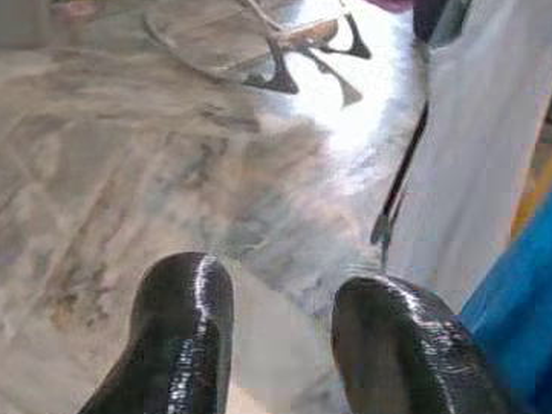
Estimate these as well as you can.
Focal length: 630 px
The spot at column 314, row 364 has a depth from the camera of 104.4 centimeters.
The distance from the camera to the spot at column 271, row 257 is 124.9 centimeters.
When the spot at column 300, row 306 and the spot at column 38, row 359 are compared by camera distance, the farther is the spot at column 300, row 306.
